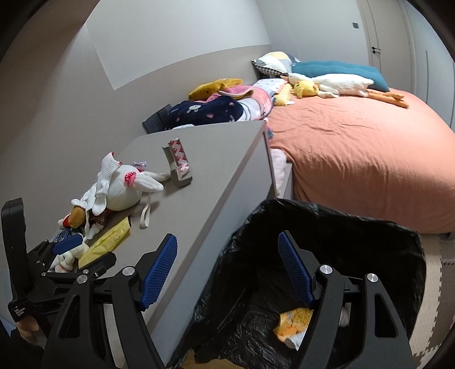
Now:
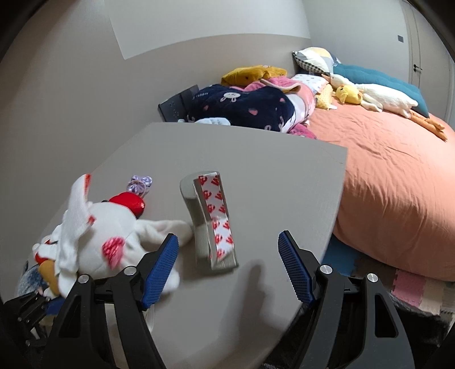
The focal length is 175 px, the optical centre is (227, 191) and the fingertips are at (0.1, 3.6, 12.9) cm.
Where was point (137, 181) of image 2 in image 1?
[137, 164]
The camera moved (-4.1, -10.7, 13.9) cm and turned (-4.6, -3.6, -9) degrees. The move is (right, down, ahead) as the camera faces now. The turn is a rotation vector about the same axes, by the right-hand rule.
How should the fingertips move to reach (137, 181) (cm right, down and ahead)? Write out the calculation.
Same point in image 1: (137, 164)
Lens distortion: too large to triangulate
Depth by eye ≈ 22.9 cm
Right of the camera ≈ -13.0 cm
Down from the camera ≈ -1.4 cm
From the fingertips = (right, down, depth) - fingertips = (-13.0, -1.4, 22.9) - (0.1, 3.6, 12.9) = (-13.1, -5.0, 10.0) cm
If I closed now, would that point be between the fingertips? no
